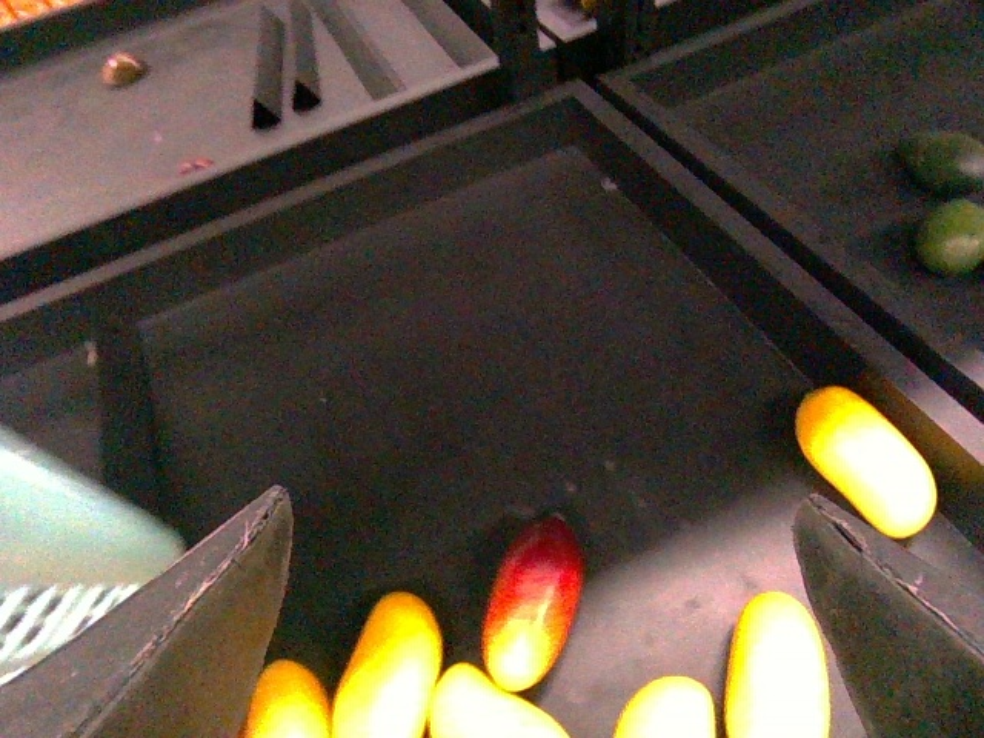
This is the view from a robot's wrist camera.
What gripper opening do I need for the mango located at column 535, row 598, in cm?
6.0 centimeters.
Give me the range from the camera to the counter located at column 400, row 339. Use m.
0.640 meters.
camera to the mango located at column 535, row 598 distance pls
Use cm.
40.7 centimeters.
